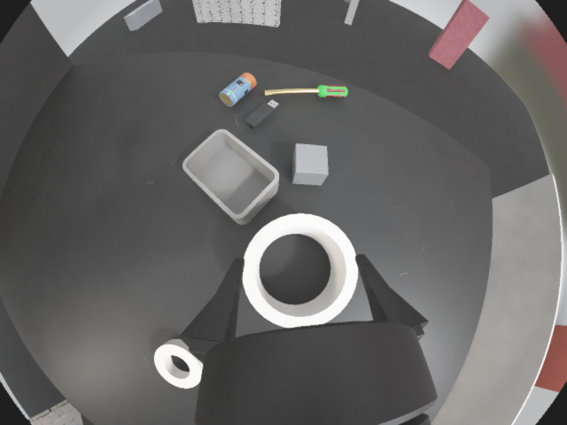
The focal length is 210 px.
Operator: The USB stick at <260, 114> is how far from the camera?
A) 52.1 centimeters B) 23.7 centimeters
Robot: B)
Operator: The block at <309, 164> is how far from the camera?
A) 19.9 centimeters B) 12.6 centimeters
Robot: A)
Operator: The tray at <232, 175> is how far from the camera?
A) 10.5 centimeters B) 4.9 centimeters C) 22.4 centimeters D) 2.3 centimeters
Robot: C)
